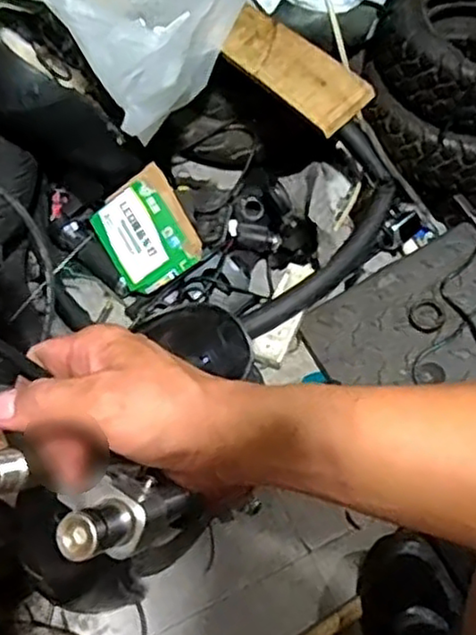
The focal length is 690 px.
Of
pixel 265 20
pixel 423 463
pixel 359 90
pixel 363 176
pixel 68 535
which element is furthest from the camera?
pixel 363 176

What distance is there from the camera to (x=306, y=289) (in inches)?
33.57

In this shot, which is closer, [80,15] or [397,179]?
[80,15]

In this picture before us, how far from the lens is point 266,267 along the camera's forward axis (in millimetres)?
943

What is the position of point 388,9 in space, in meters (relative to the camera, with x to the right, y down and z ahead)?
(0.182, -0.373, 0.857)

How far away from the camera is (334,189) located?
99.0 centimetres

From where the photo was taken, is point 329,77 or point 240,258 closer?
point 329,77

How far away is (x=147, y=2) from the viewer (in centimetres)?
90.4

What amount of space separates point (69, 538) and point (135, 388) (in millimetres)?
111

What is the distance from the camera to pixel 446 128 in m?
0.85

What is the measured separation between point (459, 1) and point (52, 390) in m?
0.85

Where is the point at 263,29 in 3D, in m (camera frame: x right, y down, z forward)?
(0.029, -0.343, 0.835)

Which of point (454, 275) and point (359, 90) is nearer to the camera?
point (359, 90)

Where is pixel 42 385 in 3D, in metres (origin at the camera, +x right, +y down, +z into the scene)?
(-0.097, 0.034, 0.335)

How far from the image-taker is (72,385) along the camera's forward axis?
328 mm

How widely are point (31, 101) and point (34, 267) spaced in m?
0.21

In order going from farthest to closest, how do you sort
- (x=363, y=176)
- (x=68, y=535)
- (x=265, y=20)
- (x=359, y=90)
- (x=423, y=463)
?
(x=363, y=176) > (x=265, y=20) > (x=359, y=90) > (x=68, y=535) > (x=423, y=463)

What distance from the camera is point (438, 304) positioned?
2.839ft

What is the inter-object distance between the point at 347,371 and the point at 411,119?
319 mm

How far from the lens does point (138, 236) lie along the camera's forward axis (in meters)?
0.88

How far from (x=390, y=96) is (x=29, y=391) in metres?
0.69

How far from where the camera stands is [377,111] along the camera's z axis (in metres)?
0.89

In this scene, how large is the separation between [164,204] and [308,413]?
0.59 m
